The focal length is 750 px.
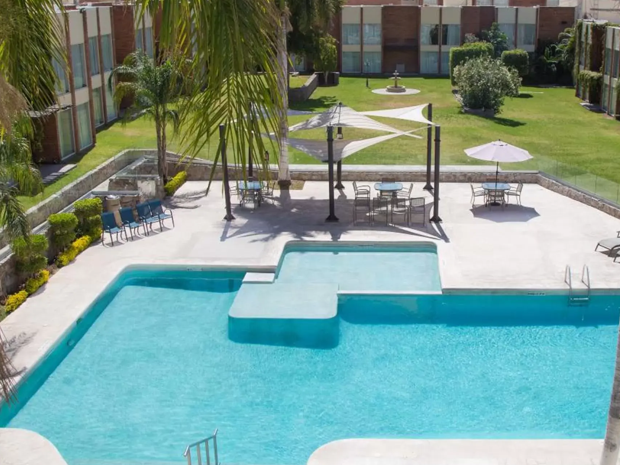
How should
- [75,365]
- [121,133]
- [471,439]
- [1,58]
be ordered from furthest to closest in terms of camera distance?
1. [121,133]
2. [75,365]
3. [471,439]
4. [1,58]

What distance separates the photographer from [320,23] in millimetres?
38432

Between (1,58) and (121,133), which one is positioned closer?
(1,58)

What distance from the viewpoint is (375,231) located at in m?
21.4

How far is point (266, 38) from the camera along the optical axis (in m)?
4.20

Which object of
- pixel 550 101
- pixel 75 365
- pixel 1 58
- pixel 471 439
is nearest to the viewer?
pixel 1 58

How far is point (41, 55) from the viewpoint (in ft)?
23.1

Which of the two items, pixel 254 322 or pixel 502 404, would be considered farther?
pixel 254 322

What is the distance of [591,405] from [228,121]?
37.0 feet

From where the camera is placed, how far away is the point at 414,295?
17407 millimetres

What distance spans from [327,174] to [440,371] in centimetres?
1320

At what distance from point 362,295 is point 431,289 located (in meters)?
1.74

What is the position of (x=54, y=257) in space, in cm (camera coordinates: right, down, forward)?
(-640, 60, 1957)

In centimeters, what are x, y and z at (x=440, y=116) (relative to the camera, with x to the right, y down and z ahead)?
(699, -619, 3924)

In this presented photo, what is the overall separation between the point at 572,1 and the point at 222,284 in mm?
49534

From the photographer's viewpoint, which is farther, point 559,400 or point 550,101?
point 550,101

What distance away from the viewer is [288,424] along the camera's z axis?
43.4 feet

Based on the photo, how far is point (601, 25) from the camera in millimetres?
42659

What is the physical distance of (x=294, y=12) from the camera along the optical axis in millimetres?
37870

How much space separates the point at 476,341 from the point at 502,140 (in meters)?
18.8

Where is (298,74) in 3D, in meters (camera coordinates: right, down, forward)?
(-0.84, -11.46, 53.93)

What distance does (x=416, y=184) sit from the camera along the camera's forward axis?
1001 inches

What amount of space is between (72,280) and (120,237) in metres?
3.12
